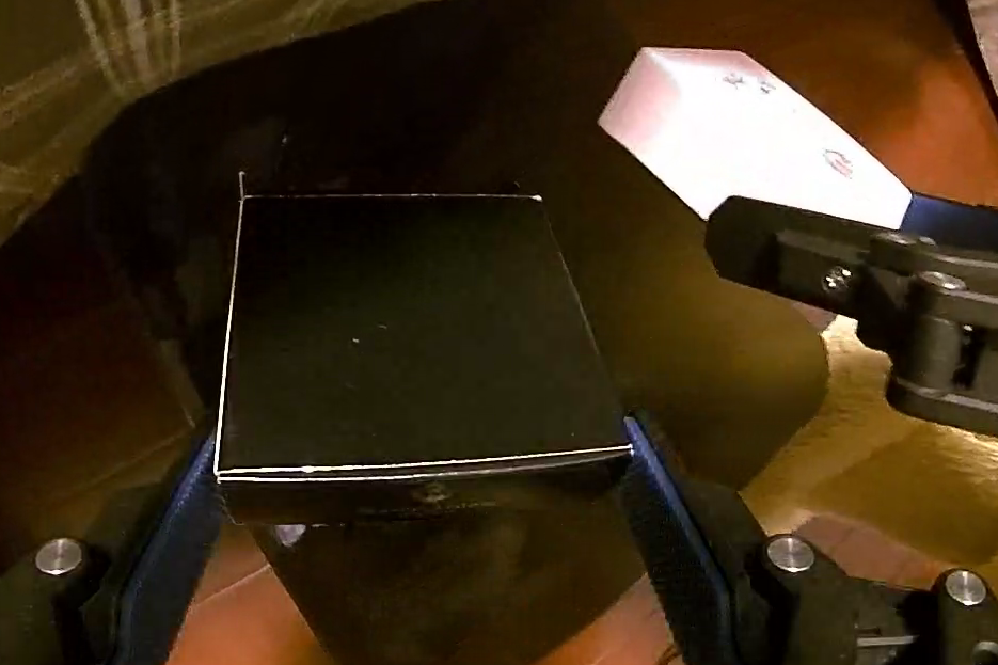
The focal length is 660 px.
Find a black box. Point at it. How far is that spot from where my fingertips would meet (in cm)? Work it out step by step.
Where the fingertips would meet: at (426, 429), depth ≈ 13.1 cm
Black box: at (411, 357), depth ≈ 11.6 cm
Ahead = object depth - fingertip depth = 11.6 - 13.1 = -1.5 cm
Right of the fingertips ≈ -0.3 cm
Down from the fingertips ≈ -1.7 cm
Straight-line distance = √(ahead² + right² + down²) = √((-1.5)² + (-0.3)² + (-1.7)²) = 2.3 cm
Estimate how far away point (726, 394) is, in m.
0.200
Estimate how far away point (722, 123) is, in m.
0.137
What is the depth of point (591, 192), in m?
0.211
